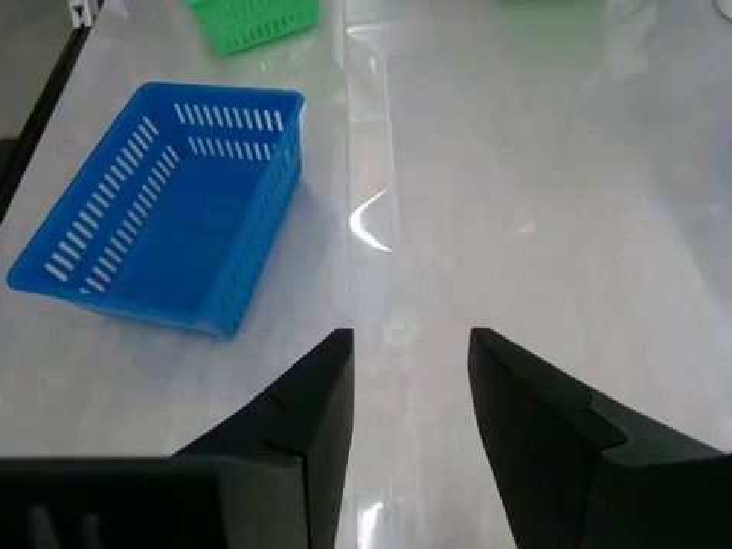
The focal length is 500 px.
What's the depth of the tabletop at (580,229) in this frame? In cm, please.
About 28.5 centimeters.
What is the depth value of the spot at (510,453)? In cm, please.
About 8.3 centimeters.
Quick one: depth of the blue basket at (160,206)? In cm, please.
About 33.2 centimeters.
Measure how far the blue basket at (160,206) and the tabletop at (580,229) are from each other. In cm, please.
About 26.5 centimeters.
